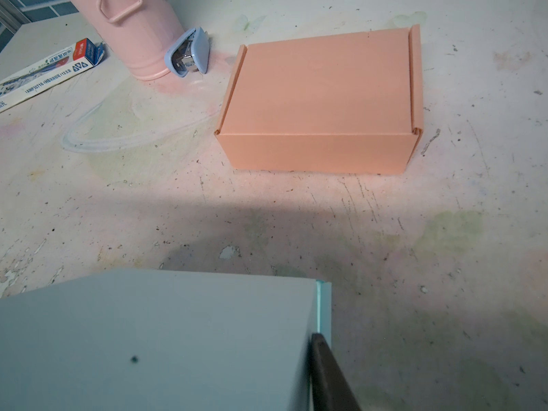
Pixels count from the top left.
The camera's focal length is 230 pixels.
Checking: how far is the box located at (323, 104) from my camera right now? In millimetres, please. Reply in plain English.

About 175 mm.

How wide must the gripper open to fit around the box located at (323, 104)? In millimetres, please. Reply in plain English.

152 mm

